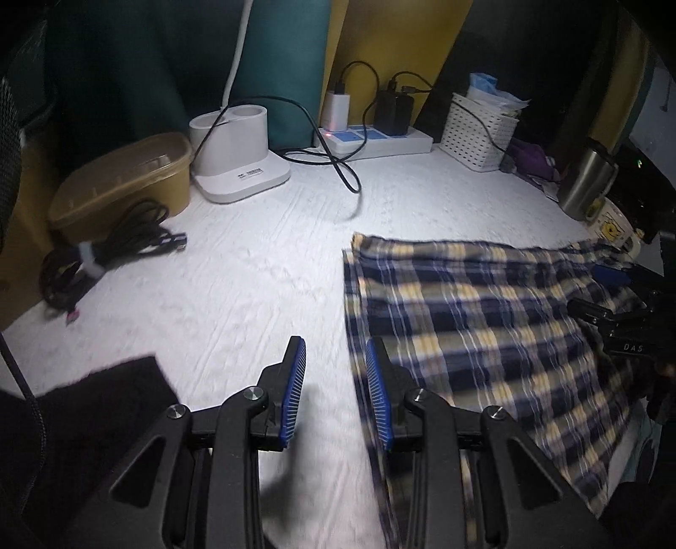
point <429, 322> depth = 0.176 meters
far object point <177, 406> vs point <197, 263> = point <197, 263>
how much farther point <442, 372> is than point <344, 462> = 0.033 meters
